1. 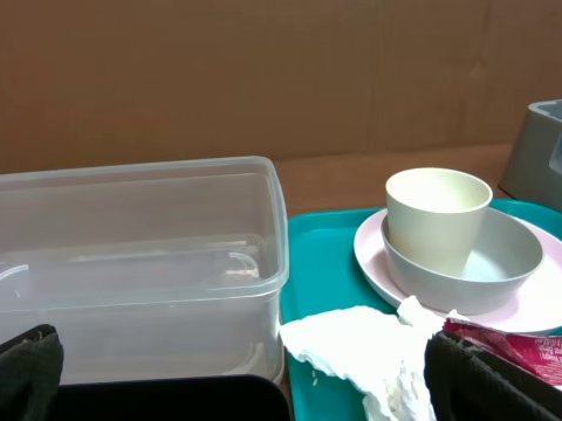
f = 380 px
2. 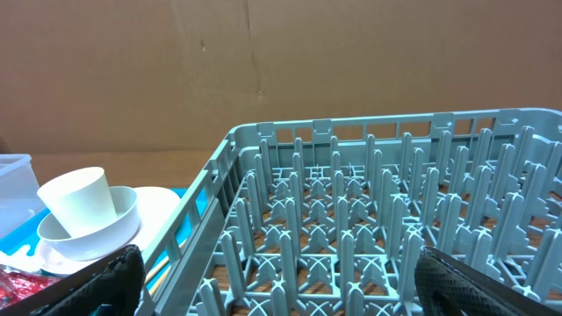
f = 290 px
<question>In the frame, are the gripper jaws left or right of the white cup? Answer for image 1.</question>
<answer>Left</answer>
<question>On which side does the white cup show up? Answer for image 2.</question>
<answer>Left</answer>
